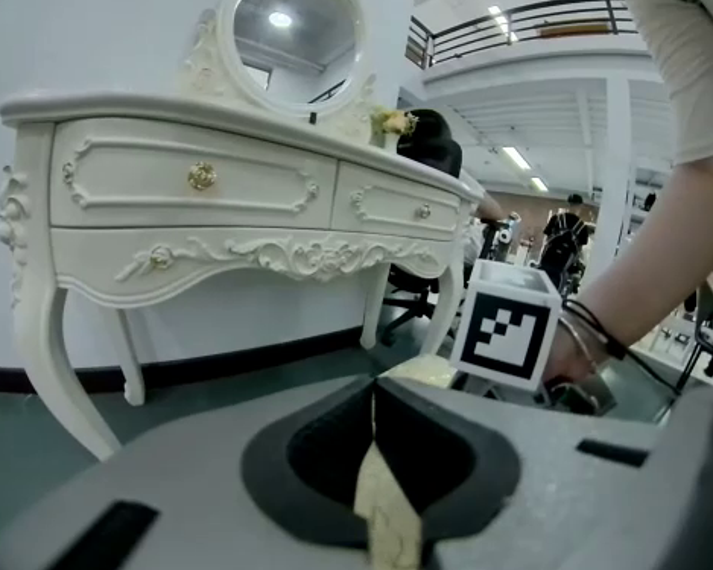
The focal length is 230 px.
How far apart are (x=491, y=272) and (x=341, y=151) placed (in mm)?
297

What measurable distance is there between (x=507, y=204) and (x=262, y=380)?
617.4 centimetres

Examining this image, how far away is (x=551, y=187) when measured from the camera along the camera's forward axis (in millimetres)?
3985

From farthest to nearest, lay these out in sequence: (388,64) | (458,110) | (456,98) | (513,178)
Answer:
1. (513,178)
2. (458,110)
3. (456,98)
4. (388,64)

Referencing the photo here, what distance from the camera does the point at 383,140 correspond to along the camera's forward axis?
0.792 meters

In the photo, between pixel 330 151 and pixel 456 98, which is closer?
pixel 330 151

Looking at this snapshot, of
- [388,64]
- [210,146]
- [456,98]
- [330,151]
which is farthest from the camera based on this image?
[456,98]

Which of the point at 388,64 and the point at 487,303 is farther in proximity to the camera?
the point at 388,64

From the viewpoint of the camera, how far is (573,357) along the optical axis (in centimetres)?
13.4

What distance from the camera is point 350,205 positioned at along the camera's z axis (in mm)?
394

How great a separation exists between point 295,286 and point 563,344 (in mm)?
829

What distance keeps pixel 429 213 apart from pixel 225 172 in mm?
395

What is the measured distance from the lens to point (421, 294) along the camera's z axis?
4.418 feet

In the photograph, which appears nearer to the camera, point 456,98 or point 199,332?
point 199,332

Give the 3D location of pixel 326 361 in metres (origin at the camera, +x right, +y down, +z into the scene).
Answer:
(-0.136, 0.338, 0.998)

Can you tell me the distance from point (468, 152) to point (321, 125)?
4784 millimetres

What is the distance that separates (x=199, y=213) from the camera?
251 mm

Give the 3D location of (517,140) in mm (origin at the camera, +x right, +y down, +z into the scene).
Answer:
(3028, -2708, 3197)

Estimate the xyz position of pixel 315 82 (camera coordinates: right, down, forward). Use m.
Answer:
(-0.850, -3.741, 3.321)

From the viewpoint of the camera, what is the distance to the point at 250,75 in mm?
469

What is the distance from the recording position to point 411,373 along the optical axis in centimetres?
34.6

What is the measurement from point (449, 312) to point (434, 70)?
3588mm

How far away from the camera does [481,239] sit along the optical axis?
1.100 m
